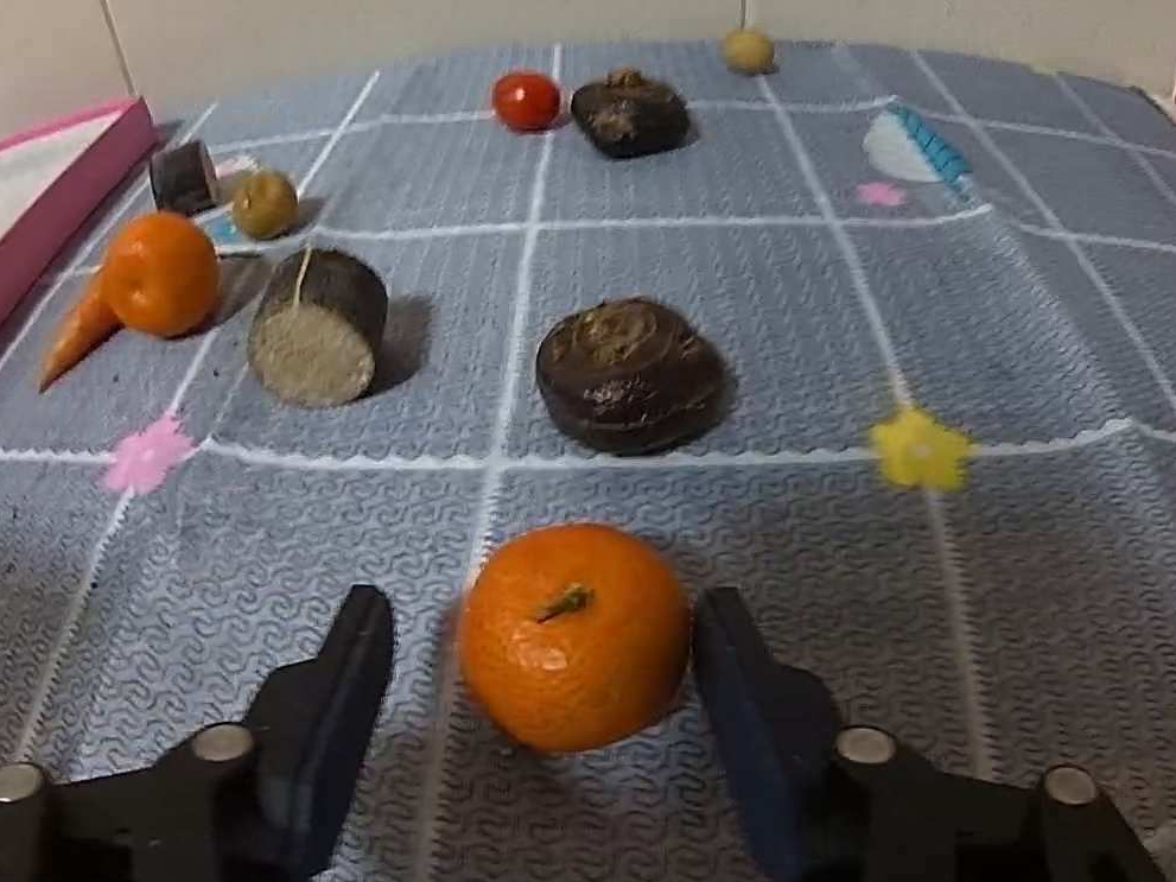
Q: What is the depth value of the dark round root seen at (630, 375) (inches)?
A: 6.2
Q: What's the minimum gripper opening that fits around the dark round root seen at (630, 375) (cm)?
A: 4.1
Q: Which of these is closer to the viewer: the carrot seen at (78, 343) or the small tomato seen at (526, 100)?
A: carrot
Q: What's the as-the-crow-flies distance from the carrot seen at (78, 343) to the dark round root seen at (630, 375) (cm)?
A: 19.2
